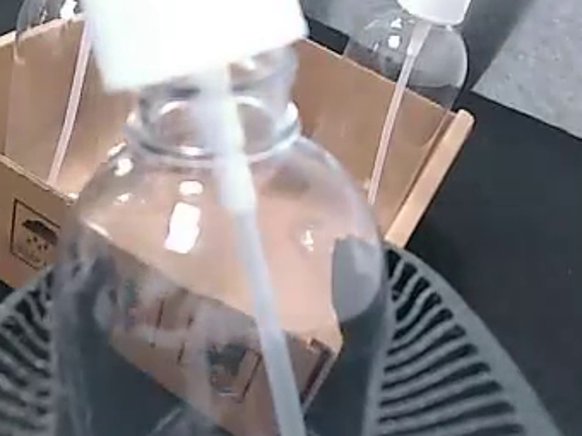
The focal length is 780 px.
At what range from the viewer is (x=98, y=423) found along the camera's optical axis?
0.103 metres

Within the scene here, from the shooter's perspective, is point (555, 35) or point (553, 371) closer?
point (553, 371)

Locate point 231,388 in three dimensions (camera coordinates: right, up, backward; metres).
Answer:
(-0.007, -0.021, -0.097)

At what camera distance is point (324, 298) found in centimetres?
10.0

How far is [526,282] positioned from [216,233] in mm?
248

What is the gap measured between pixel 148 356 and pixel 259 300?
16mm

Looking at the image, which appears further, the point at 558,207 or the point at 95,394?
the point at 558,207

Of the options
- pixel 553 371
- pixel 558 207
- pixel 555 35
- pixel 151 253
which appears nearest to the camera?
pixel 151 253

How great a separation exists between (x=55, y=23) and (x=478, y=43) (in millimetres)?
339

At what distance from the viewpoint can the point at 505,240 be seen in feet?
1.094

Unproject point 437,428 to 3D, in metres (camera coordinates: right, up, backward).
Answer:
(0.017, -0.025, -0.097)

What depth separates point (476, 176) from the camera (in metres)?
0.361

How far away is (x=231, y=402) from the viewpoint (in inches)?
3.86

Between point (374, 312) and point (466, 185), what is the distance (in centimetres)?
25.7

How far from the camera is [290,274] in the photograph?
3.81 inches

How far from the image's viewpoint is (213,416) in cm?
9.9

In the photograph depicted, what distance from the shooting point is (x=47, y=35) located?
0.208 meters

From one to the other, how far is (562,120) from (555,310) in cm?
18.6

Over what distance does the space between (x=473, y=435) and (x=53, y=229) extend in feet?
0.480

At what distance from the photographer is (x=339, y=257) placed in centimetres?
10.3

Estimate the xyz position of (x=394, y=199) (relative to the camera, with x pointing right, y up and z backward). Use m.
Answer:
(0.037, 0.007, -0.279)

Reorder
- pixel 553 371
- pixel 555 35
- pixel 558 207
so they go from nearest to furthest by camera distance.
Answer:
1. pixel 553 371
2. pixel 558 207
3. pixel 555 35

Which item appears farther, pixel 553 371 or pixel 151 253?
pixel 553 371
